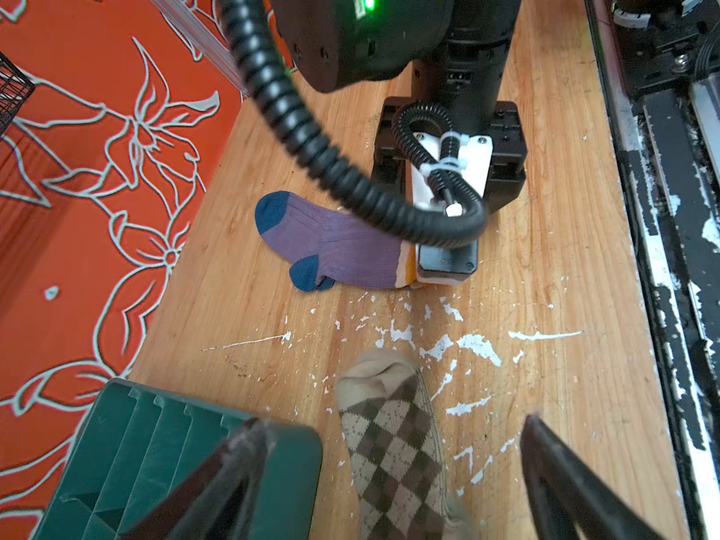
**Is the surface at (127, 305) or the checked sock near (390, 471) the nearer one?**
checked sock near (390, 471)

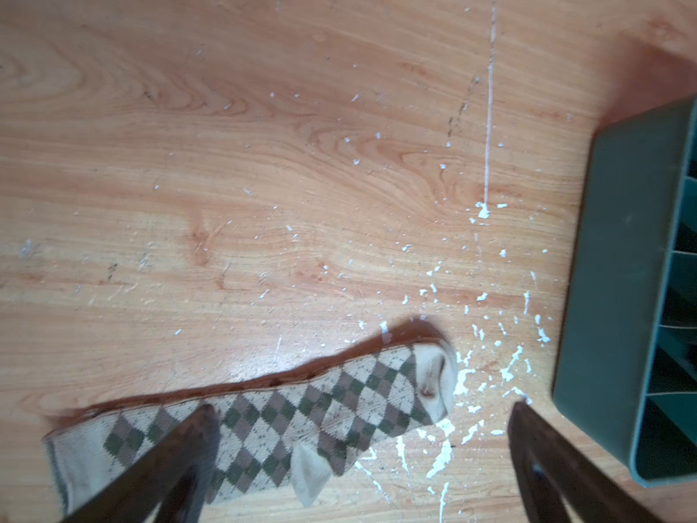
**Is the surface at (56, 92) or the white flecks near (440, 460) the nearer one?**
surface at (56, 92)

